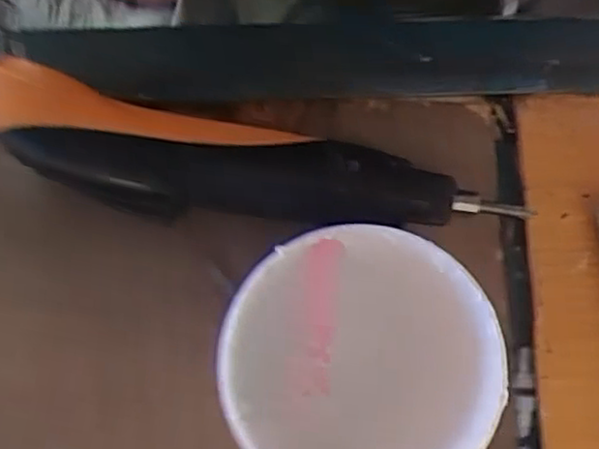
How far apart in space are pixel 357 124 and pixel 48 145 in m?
0.147

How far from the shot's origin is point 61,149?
1.036ft

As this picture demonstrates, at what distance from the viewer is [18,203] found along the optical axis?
0.366 metres

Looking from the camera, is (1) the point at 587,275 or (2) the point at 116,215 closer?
(1) the point at 587,275

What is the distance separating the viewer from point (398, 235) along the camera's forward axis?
0.784 ft

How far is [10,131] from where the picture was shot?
31.6 centimetres

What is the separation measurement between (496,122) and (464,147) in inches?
0.87

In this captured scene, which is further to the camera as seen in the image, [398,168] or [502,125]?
[502,125]

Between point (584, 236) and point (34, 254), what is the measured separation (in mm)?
276

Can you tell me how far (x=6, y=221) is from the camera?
35.9cm

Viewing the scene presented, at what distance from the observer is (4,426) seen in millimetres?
319

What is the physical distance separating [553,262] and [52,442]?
0.251 m

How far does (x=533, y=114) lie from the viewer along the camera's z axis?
0.351 m

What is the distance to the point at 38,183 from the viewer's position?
37.3 cm

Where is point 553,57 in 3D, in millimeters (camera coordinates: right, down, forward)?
(129, -85, 352)

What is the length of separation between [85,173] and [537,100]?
22.3cm

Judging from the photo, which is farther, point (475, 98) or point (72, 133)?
point (475, 98)

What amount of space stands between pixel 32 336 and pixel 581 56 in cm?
30.6

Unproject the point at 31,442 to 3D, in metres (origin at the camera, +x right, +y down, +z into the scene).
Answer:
(-0.121, 0.098, 0.320)

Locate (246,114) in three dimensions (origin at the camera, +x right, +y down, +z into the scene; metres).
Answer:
(-0.026, -0.055, 0.349)

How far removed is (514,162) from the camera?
1.174ft
